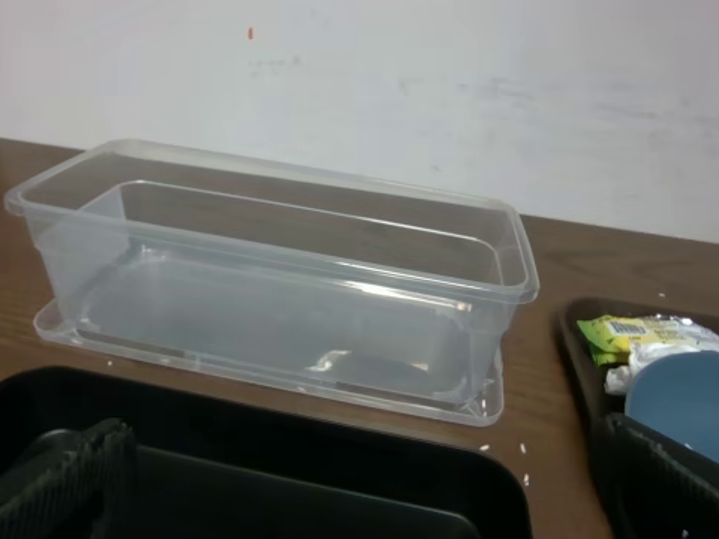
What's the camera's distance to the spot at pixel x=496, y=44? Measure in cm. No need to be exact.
Around 52cm.
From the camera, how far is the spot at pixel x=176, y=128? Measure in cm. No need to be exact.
Around 60cm.
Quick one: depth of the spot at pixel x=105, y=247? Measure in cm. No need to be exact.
Around 30cm.
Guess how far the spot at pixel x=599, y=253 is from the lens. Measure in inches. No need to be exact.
Around 21in.
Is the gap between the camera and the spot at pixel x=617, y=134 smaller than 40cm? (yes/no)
No.
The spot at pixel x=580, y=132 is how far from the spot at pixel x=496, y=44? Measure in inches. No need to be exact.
Around 6in.
